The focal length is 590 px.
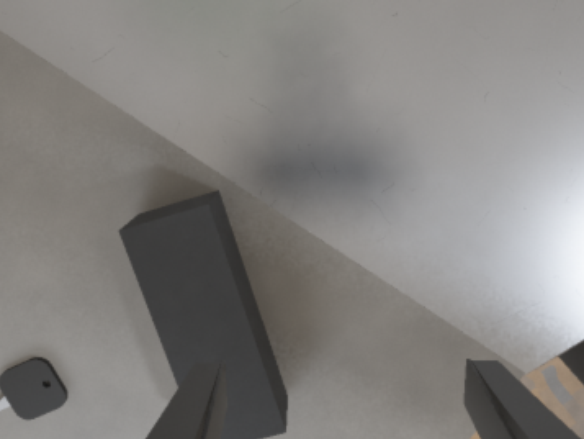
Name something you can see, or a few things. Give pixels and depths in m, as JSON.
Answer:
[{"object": "key", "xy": [26, 390], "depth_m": 0.275}, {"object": "block", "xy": [208, 310], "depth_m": 0.236}]

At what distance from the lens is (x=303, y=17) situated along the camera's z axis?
23.6 centimetres

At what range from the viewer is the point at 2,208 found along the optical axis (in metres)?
0.257

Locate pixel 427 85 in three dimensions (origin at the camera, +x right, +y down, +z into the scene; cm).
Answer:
(5.5, -5.4, 24.1)

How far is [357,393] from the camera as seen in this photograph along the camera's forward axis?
10.83 inches

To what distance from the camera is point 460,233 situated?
0.256 m

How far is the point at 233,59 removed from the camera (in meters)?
0.241

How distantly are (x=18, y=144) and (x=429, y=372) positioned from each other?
20.6 centimetres

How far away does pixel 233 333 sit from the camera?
0.782ft

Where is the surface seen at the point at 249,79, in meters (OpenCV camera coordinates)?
(-0.017, -0.057, 0.242)

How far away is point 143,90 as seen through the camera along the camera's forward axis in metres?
0.244

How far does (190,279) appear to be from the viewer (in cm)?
23.3
